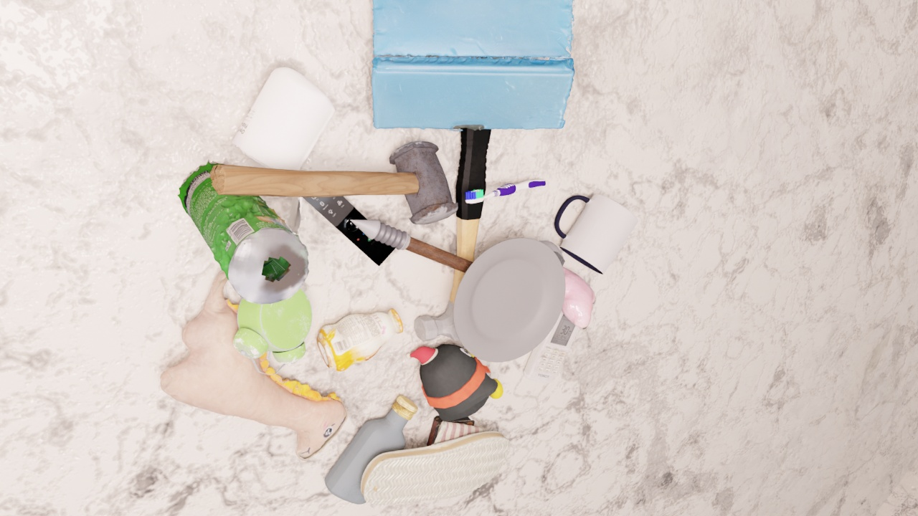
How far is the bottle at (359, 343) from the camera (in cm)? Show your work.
Edge pixels: (321, 353), (400, 318)
Actual span across the view ≈ 11.3 cm
Apparent span = sqrt((400 - 321)^2 + (353 - 318)^2) = 86 px
Focal length ≈ 660 px
Depth = focal length * actual span / apparent span = 660 * 11.3 / 86 = 86.7 cm
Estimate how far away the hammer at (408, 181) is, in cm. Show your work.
Edge pixels: (212, 182), (447, 182)
Actual span across the view ≈ 25.2 cm
Apparent span = 447 - 212 = 235 px
Depth = focal length * actual span / apparent span = 660 * 25.2 / 235 = 70.8 cm
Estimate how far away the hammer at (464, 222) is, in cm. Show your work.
Edge pixels: (477, 130), (434, 339)
Actual span across the view ≈ 29.3 cm
Apparent span = sqrt((477 - 434)^2 + (339 - 130)^2) = 213 px
Depth = focal length * actual span / apparent span = 660 * 29.3 / 213 = 90.8 cm
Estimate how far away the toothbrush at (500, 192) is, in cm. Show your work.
Edge pixels: (464, 197), (546, 184)
Actual span across the view ≈ 11.2 cm
Apparent span = sqrt((546 - 464)^2 + (197 - 184)^2) = 83 px
Depth = focal length * actual span / apparent span = 660 * 11.2 / 83 = 89.1 cm
